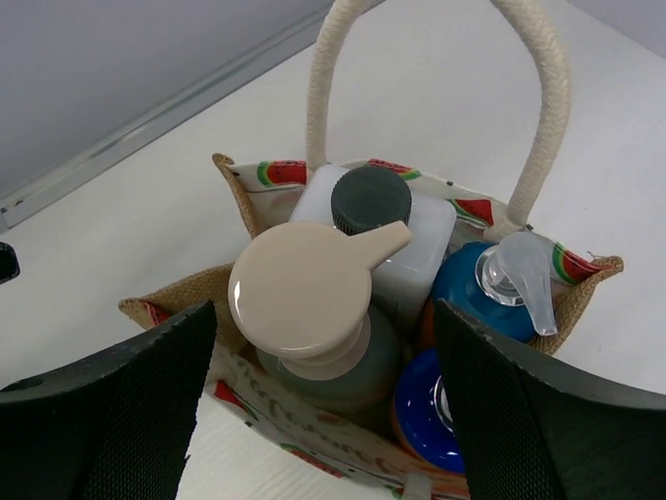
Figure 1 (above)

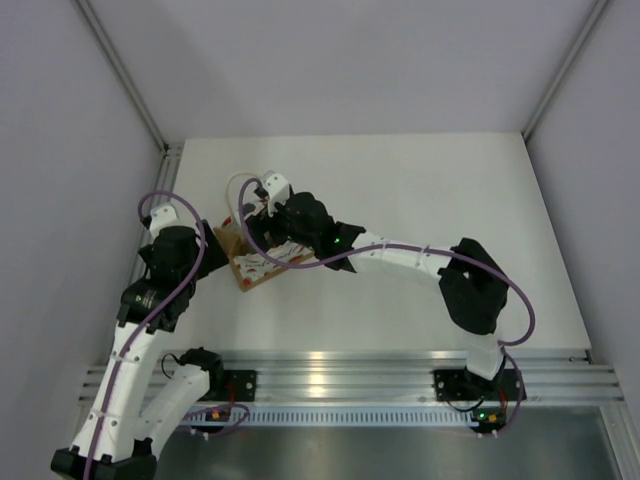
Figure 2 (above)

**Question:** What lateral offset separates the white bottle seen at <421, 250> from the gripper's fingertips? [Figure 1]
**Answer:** Right 1.7 inches

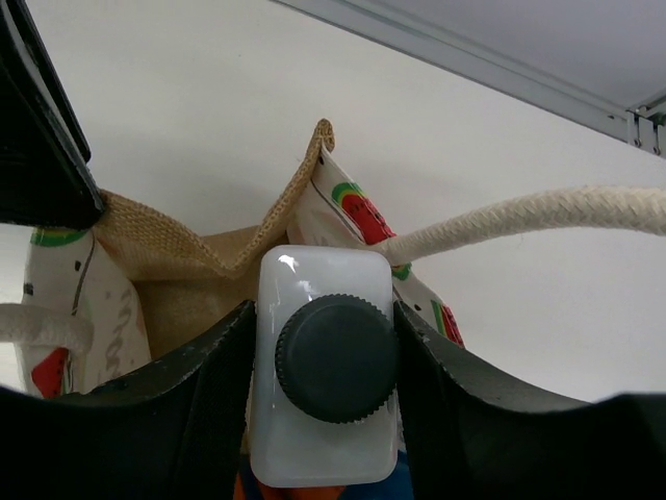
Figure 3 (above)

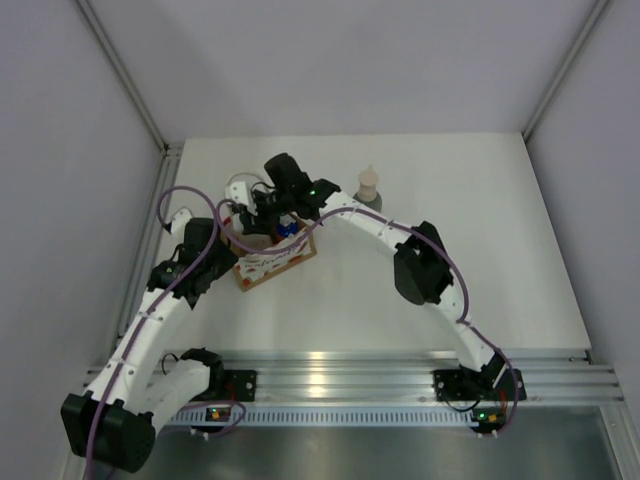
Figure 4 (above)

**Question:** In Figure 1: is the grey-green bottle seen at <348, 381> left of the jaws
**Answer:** No

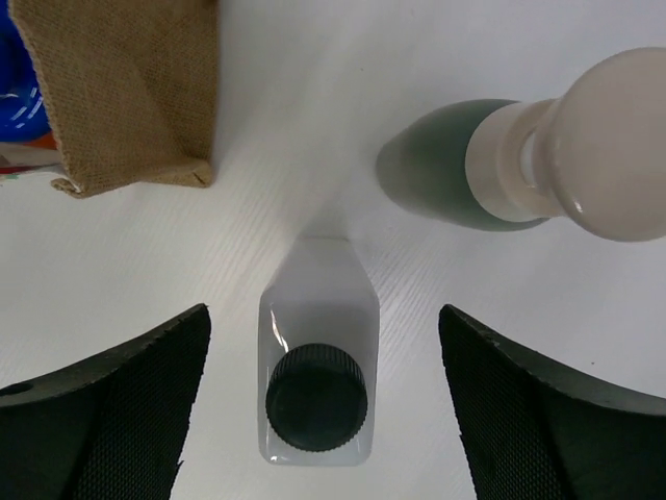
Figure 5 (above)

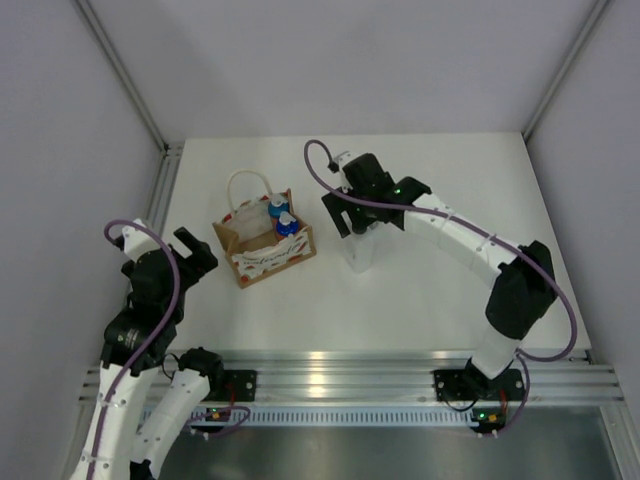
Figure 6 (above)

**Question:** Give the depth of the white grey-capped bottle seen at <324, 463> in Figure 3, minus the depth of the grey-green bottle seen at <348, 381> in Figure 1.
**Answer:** -2.8 inches

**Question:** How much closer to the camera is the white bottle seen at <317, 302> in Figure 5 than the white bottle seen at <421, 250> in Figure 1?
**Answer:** 1.4 inches

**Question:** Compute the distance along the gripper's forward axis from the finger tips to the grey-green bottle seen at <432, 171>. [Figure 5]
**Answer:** Roughly 2.6 inches

